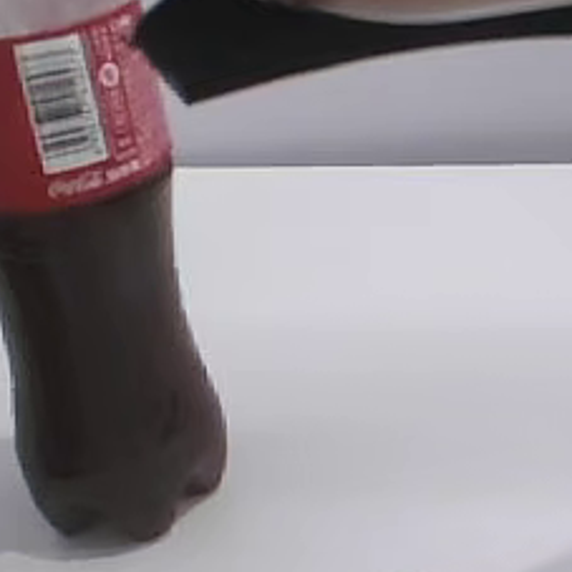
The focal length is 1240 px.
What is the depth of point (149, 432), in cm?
36.0
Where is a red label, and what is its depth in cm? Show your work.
Position in the image: (44, 122)
Edge pixels: (27, 35), (54, 207)
Span in pixels = √((54 − 27)² + (207 − 35)²) = 174 px
Physical span ≈ 4.2 cm
Depth = focal length × physical span ÷ span in pixels = 1240 × 4.2 ÷ 174 = 29.9 cm
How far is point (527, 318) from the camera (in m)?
0.474
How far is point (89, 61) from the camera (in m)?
0.304
